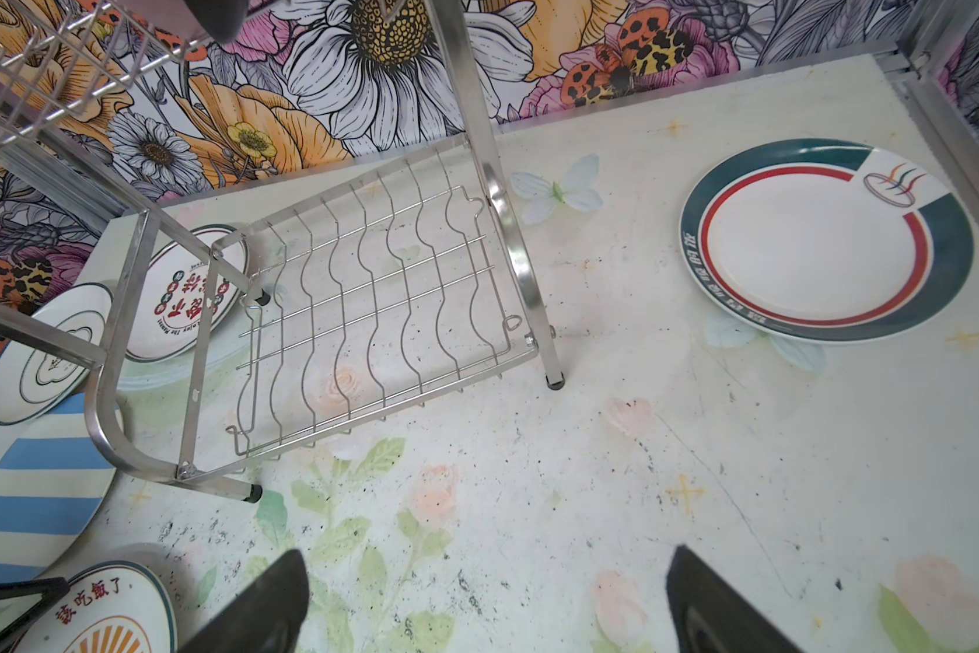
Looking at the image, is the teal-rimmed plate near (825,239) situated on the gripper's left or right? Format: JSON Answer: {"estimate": "right"}
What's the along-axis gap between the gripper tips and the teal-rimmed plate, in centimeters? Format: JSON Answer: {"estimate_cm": 28.2}
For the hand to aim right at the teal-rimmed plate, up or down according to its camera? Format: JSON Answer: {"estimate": "up"}
